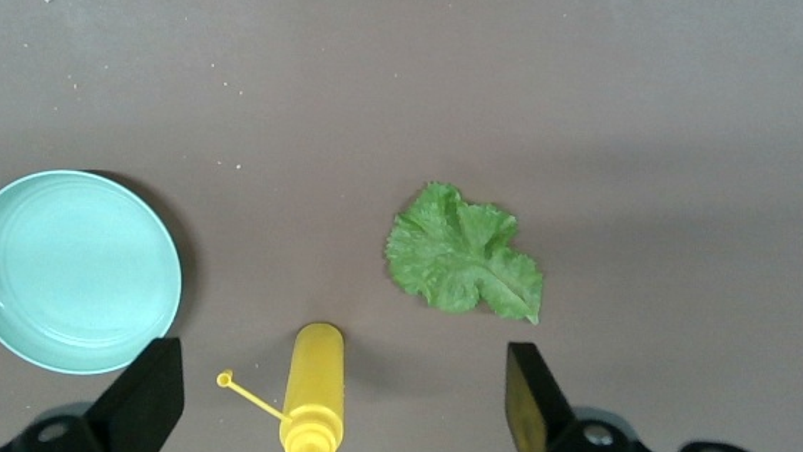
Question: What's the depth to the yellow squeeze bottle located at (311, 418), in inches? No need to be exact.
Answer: 16in

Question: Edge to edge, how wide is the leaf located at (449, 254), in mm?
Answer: 108mm

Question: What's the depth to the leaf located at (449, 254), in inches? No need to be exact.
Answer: 21in

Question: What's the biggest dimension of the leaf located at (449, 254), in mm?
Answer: 157mm

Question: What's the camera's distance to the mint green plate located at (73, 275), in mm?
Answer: 528mm

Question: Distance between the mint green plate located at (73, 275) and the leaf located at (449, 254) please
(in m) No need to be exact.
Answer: 0.36m

